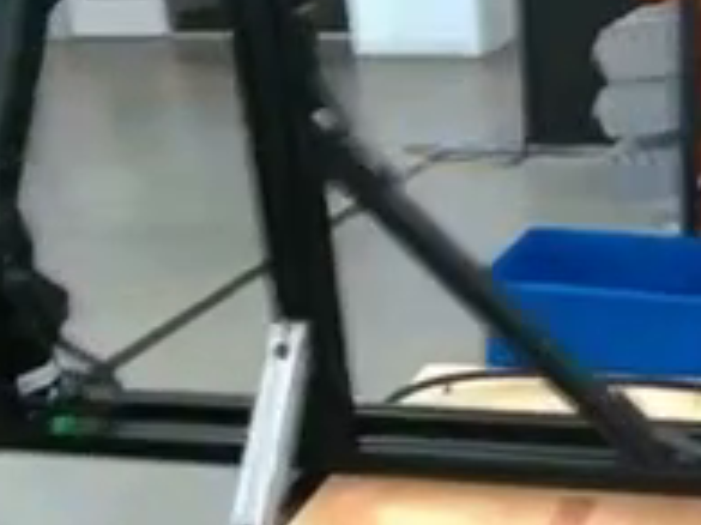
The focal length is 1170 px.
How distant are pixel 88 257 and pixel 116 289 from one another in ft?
1.260

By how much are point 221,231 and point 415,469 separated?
3.663 meters

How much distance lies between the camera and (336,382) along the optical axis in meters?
0.780

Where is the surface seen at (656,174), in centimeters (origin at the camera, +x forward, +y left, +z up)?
(284.3, -75.1, 22.6)

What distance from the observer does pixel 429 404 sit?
0.835 metres

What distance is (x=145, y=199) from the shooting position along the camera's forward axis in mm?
4909

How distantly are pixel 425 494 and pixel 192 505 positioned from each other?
6.423ft

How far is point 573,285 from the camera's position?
260.5cm

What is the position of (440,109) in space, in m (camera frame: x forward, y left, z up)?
(5.464, -0.427, 0.688)

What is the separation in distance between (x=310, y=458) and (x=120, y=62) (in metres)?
6.366

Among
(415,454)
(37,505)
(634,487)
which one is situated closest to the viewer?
(634,487)

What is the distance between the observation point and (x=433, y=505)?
740 mm

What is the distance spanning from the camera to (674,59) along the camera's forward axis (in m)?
2.678

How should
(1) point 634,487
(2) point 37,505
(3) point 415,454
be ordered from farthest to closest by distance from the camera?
(2) point 37,505
(3) point 415,454
(1) point 634,487

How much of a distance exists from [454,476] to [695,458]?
0.162 m

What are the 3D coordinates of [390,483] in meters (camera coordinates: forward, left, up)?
(0.776, -0.026, -0.146)

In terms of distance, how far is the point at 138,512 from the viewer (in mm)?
2637

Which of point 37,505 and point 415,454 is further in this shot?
point 37,505

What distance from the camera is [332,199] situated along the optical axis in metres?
0.749

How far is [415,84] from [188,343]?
2635 millimetres

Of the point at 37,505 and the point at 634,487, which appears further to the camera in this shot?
the point at 37,505

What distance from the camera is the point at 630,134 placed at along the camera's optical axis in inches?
110.89
